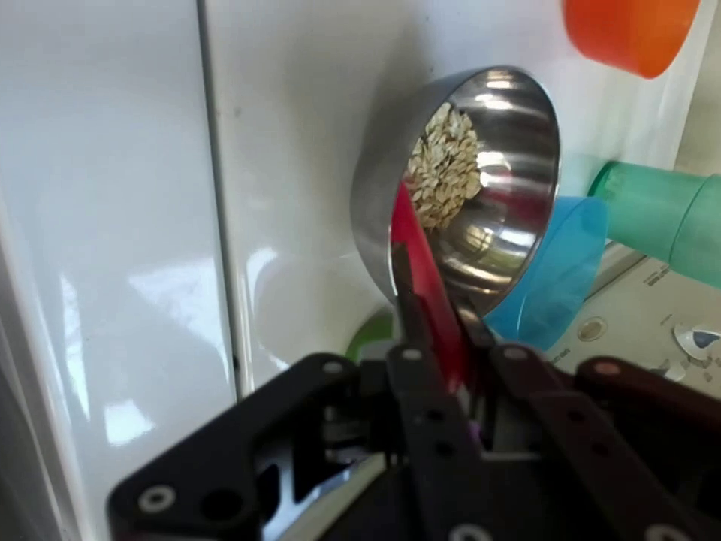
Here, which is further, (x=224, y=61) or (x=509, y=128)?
(x=509, y=128)

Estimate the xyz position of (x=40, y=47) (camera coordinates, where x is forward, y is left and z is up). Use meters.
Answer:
(0.163, 0.097, 0.068)

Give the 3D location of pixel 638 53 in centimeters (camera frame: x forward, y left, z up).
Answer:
(34.5, -16.7, 13.1)

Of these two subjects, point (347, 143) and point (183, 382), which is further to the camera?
point (347, 143)

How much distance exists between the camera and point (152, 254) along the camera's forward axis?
0.696 ft

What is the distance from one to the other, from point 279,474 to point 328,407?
0.67 inches

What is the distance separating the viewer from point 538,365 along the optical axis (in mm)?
127

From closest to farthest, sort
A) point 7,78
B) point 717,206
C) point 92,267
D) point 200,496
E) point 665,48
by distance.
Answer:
point 200,496
point 7,78
point 92,267
point 665,48
point 717,206

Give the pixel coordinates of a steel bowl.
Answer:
(378,203)

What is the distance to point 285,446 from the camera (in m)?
0.10

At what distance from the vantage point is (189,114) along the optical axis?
206 mm

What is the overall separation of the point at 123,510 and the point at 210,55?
6.85 inches

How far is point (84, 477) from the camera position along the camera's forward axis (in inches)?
8.63

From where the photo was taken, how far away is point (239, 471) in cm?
8.9

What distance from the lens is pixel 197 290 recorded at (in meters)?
0.23

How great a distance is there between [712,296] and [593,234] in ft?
0.93

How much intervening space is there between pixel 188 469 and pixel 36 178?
0.428 ft

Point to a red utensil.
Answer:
(418, 240)

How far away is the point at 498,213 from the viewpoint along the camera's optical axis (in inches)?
11.64
